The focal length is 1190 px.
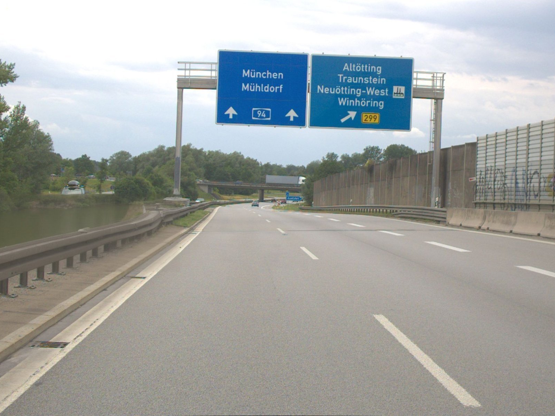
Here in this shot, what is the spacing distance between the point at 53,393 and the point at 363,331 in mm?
4883

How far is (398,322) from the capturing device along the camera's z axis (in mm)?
14016

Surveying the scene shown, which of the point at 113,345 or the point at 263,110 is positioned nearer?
the point at 113,345

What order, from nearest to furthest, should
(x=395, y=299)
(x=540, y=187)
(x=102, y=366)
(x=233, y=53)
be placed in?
(x=102, y=366) < (x=395, y=299) < (x=540, y=187) < (x=233, y=53)

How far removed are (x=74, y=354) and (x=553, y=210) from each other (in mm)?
36169

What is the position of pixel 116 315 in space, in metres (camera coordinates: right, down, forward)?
(-1.96, 1.30, 14.46)

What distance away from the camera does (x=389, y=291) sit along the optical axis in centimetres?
1857

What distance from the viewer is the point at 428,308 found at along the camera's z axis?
52.2ft

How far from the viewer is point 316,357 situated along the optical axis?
434 inches

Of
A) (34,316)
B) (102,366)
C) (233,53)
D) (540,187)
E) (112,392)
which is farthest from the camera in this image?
(233,53)

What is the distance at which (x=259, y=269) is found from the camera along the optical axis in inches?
923

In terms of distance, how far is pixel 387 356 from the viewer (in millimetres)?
11111

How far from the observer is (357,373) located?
1021 centimetres

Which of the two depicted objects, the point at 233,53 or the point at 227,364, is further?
the point at 233,53

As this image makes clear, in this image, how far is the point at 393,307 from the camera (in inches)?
625

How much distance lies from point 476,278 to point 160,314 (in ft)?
28.1

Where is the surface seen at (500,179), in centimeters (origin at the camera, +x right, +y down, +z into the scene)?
(1019, -129, 5449)

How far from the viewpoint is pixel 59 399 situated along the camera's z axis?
8.66 metres

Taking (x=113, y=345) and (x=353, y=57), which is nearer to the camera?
(x=113, y=345)

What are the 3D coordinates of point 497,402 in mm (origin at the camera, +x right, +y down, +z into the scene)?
(1631, 1431, 8829)

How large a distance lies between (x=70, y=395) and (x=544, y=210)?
3940 cm

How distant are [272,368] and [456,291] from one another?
8.78 meters

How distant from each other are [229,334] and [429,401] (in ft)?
13.9
